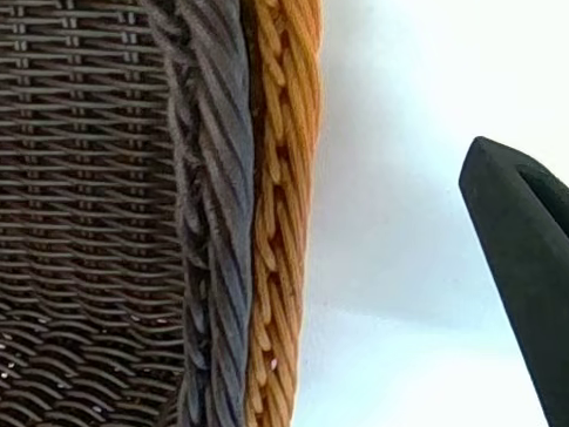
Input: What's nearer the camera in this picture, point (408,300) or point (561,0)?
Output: Point (561,0).
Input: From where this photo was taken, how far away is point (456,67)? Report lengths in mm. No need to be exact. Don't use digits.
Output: Three hundred nineteen millimetres.
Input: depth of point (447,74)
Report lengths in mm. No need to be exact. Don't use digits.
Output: Three hundred twenty millimetres.
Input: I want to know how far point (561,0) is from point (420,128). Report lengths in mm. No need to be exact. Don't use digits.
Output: Sixty-seven millimetres.
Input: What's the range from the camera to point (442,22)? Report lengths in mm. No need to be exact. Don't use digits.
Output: Three hundred fifteen millimetres.
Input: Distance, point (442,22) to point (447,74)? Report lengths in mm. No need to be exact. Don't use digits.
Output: Twenty millimetres.
